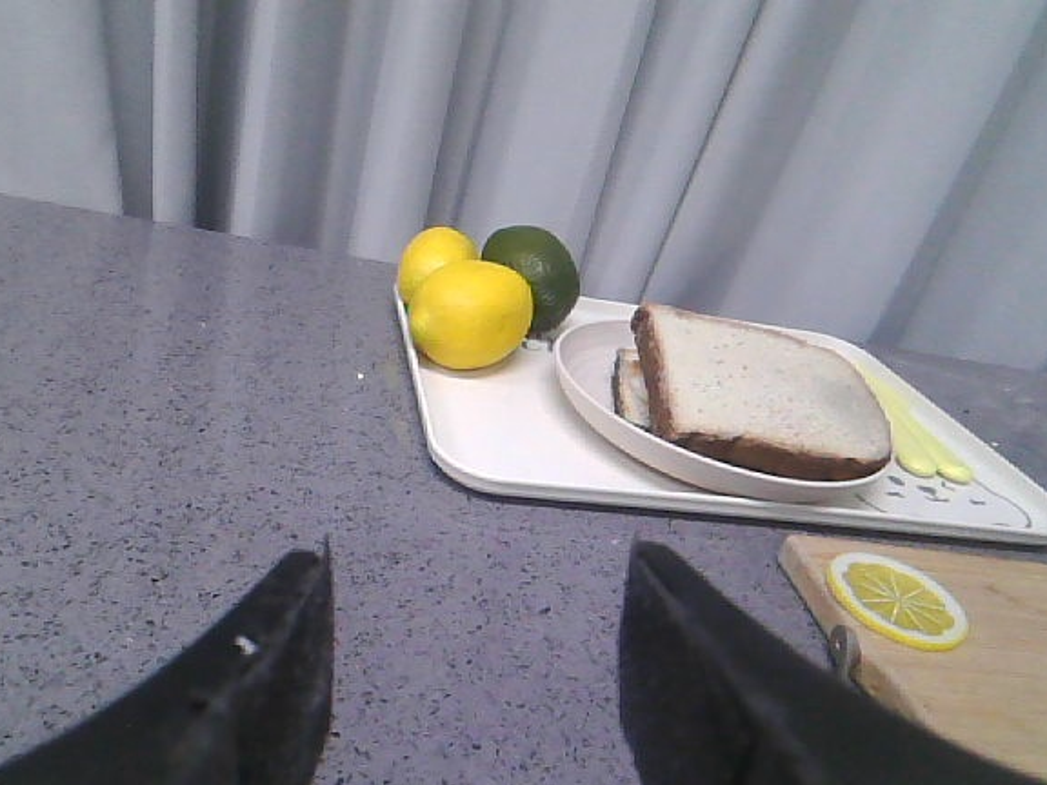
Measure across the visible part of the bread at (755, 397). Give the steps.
True size ≈ 13.9 cm
Edge pixels: (642, 369), (889, 431)
Size in pixels = √((889 - 642)² + (431 - 369)²) = 255 px
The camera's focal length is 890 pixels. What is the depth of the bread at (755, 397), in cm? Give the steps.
Depth = focal length · true size / size in pixels = 890 · 13.9 / 255 = 48.5 cm
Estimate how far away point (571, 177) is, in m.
0.674
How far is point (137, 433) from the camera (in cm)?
40.6
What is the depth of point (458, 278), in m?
0.512
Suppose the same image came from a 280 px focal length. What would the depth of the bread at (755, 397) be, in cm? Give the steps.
Depth = focal length · true size / size in pixels = 280 · 13.9 / 255 = 15.3 cm
